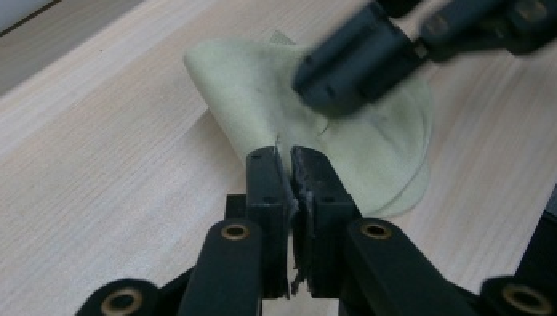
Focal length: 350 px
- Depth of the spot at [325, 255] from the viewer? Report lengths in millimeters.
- 72 mm.
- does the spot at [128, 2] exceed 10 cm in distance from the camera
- Yes.
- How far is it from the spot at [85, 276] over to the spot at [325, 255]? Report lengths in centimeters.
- 9.9 cm.
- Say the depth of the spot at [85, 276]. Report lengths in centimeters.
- 12.4 cm.
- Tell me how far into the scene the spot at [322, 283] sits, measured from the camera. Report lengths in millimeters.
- 72 mm.
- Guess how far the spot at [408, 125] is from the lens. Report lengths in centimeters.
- 17.0 cm.
